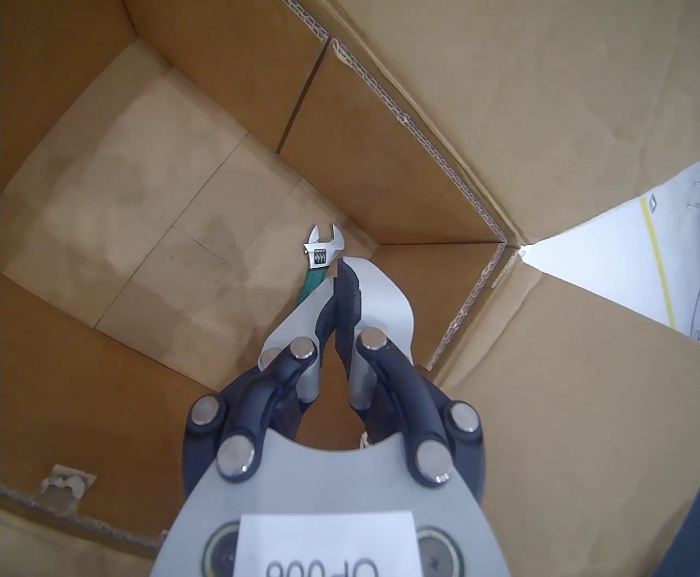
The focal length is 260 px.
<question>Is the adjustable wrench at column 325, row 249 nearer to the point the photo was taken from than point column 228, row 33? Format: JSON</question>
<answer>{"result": false}</answer>
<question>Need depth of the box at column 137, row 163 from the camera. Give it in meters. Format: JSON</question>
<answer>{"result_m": 0.213}</answer>
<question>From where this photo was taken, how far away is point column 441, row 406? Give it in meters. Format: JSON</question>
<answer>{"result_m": 0.073}</answer>
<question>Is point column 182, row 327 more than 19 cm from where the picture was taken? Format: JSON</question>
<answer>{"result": true}</answer>
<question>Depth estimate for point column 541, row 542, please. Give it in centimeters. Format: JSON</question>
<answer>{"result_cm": 10.1}</answer>
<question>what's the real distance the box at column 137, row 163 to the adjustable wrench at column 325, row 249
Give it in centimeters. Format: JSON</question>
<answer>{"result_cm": 17.7}</answer>
